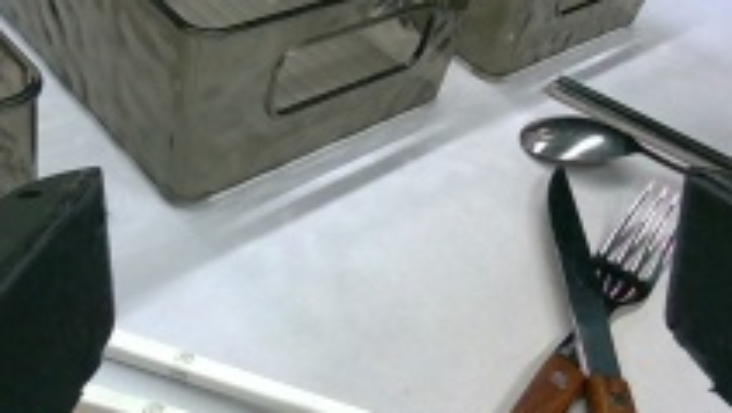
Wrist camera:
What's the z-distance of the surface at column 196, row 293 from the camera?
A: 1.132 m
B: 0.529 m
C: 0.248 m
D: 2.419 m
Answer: C
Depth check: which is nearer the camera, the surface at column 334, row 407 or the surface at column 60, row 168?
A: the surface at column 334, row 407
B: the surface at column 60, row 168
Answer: A
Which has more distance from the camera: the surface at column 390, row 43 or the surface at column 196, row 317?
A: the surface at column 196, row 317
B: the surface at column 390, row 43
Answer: B
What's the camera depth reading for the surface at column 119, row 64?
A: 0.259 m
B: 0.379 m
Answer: A
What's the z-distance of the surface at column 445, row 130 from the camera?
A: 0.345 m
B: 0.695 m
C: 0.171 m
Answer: A
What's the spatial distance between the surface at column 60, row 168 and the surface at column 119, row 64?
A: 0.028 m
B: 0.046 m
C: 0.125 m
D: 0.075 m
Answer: B
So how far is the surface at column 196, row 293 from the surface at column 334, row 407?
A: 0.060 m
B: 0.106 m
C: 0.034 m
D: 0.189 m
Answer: A
